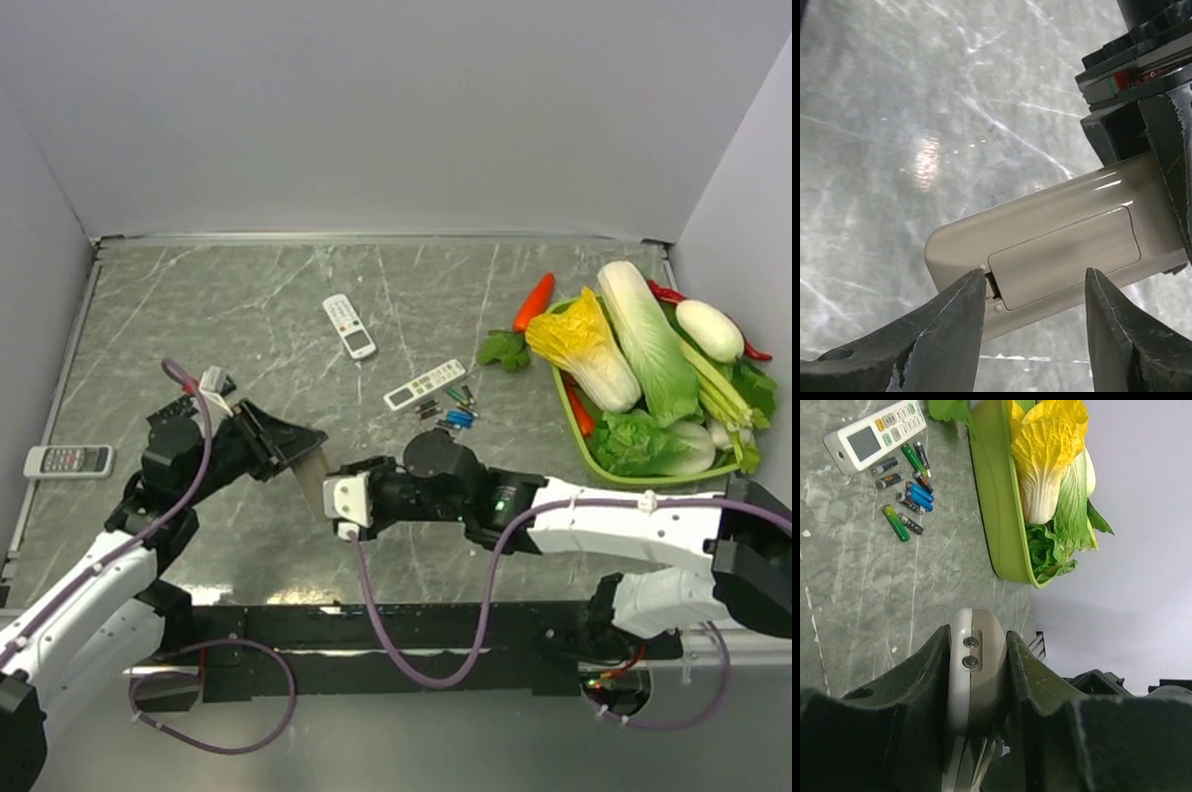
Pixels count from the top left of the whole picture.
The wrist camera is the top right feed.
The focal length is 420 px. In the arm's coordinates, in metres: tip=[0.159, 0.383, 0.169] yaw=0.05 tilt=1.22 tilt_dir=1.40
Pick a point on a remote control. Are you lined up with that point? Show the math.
Remote control: at (1061, 242)
Spot straight below the gripper: (1033, 279)
Error right in the picture ~ 0.008 m
Error up in the picture ~ 0.013 m
Picture right, in the arm's axes = (cos(yaw), sin(yaw)) = (cos(0.05), sin(0.05)) = (0.999, 0.050)
Picture up, in the arm's axes = (-sin(yaw), cos(yaw)) = (-0.050, 0.999)
Move = error right * picture right + error up * picture up = 0.008 * (0.999, 0.050) + 0.013 * (-0.050, 0.999) = (0.007, 0.013) m
Target = tip + move = (0.159, 0.383) + (0.007, 0.013) = (0.166, 0.396) m
Length of the move = sqrt(0.007**2 + 0.013**2) = 0.015 m
Lined up (within 0.02 m)? 0.015 < 0.02, so yes
